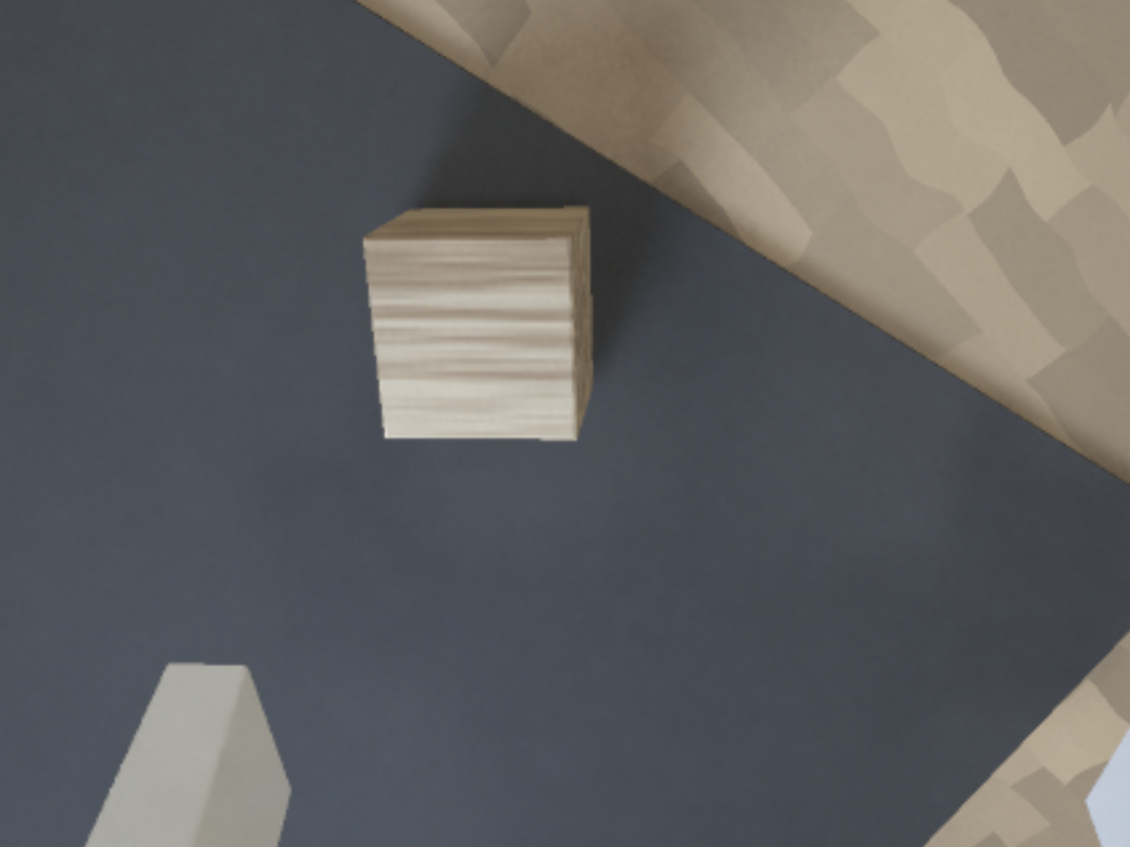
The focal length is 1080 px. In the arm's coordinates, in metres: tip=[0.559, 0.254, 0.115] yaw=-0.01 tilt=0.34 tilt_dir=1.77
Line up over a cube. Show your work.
Cube: pixel (482, 321)
Going straight down, the gripper lands at: (694, 456)
Error right in the image ≈ -0.031 m
Error up in the image ≈ 0.029 m
Image right, in the arm's axes = (cos(yaw), sin(yaw)) = (cos(-0.01), sin(-0.01)) = (1.000, -0.010)
Image up, in the arm's axes = (-sin(yaw), cos(yaw)) = (0.010, 1.000)
Move = error right * image right + error up * image up = -0.031 * (1.000, -0.010) + 0.029 * (0.010, 1.000) = (-0.031, 0.029) m
Target = tip + move = (0.559, 0.254) + (-0.031, 0.029) = (0.528, 0.283) m
Length of the move = sqrt((-0.031)^2 + 0.029^2) = 0.042 m
Lined up to begin with (within 0.02 m)? 0.042 >= 0.02, so no
